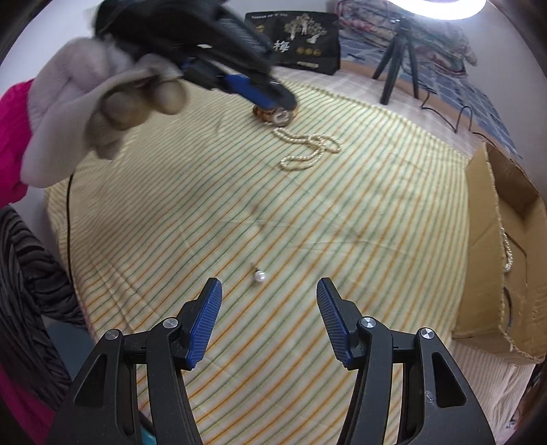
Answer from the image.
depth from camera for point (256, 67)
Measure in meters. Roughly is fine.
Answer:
Close to 0.11 meters.
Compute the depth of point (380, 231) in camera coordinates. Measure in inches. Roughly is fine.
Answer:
It's 7 inches away.
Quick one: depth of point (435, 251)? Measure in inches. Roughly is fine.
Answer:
6 inches from the camera.
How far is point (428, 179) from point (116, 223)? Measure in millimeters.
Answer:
About 375 millimeters apart.
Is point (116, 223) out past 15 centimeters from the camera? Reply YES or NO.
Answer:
YES
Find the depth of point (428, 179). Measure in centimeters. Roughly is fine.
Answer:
Around 20 centimeters.
